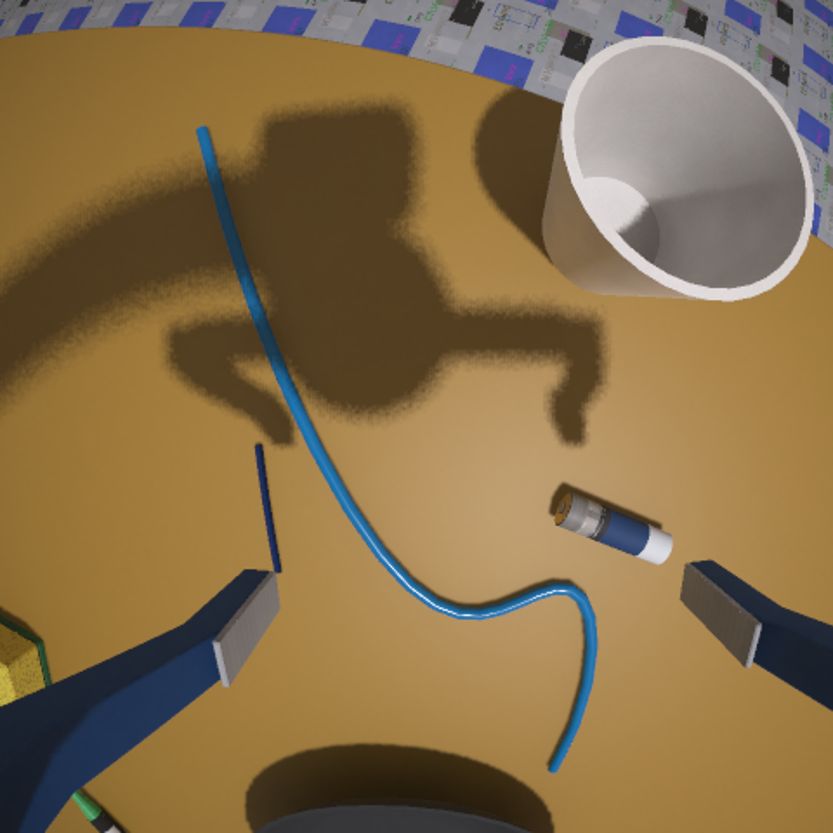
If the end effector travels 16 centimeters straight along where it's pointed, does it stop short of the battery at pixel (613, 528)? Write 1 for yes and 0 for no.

0

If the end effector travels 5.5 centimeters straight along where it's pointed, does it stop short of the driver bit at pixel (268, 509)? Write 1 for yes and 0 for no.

1

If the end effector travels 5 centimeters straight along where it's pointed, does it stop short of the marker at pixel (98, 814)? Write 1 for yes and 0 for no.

1

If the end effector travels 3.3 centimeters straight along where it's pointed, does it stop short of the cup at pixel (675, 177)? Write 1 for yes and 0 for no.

1

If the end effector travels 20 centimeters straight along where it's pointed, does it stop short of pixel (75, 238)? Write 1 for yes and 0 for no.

0

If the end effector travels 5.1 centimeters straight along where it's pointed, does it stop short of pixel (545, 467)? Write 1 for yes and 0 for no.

1

